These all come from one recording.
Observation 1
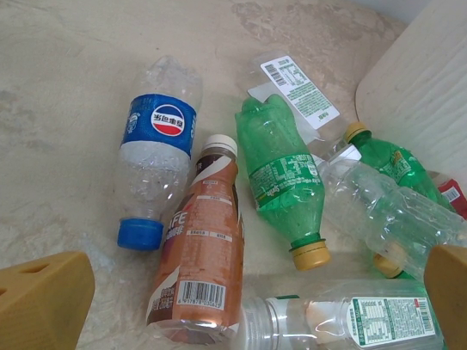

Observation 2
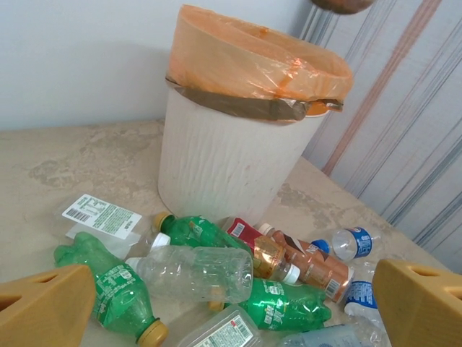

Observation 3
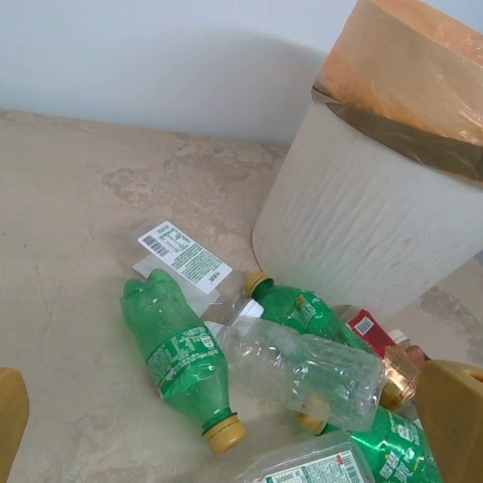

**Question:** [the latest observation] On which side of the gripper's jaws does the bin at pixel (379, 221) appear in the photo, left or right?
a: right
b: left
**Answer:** a

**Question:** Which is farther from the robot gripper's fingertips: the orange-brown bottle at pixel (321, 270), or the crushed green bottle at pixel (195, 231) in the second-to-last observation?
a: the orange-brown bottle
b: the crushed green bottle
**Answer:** a

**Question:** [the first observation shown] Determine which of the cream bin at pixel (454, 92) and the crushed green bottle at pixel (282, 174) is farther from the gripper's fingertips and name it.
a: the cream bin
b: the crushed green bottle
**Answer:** a

